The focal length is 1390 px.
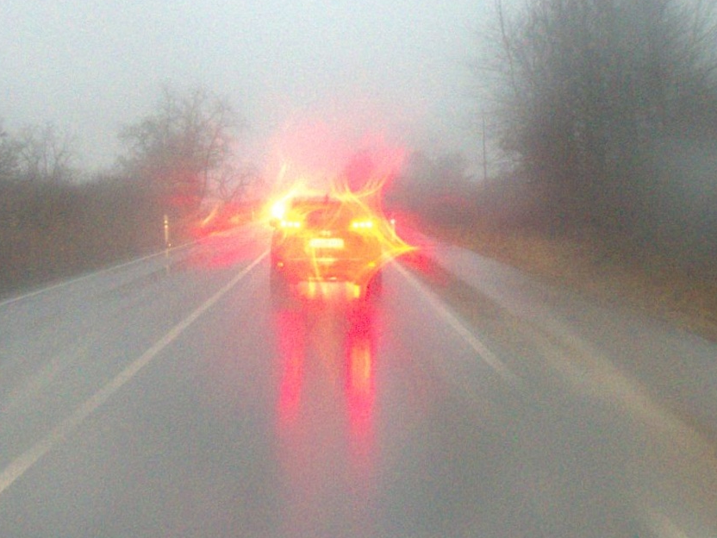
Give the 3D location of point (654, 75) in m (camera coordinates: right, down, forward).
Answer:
(11.04, -6.86, 51.58)

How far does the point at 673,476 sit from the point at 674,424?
2.44m

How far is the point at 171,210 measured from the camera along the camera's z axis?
5182 centimetres

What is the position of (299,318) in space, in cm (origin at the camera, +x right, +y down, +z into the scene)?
(-87, 70, 2069)

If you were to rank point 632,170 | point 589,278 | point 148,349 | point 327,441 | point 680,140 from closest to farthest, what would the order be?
point 148,349
point 327,441
point 589,278
point 680,140
point 632,170

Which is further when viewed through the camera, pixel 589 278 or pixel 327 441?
pixel 589 278

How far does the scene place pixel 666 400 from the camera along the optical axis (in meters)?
11.6

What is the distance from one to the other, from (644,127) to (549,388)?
4266 centimetres

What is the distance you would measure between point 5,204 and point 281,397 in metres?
26.0

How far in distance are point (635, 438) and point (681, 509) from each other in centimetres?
288

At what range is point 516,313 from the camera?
19480 mm

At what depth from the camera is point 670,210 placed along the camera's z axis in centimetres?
4447

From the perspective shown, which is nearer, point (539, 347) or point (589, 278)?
point (539, 347)

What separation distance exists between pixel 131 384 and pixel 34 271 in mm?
31426

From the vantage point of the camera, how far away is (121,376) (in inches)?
469

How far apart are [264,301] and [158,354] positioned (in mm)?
6976

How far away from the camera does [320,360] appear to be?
20.8 m

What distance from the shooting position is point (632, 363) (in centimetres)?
1473

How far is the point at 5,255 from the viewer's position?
39.8 m

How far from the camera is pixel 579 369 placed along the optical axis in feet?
46.3

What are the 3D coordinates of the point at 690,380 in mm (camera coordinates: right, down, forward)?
(3227, 1032, 13589)

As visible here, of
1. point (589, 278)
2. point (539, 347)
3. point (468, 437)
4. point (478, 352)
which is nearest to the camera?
point (468, 437)

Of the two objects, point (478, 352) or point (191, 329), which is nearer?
point (478, 352)
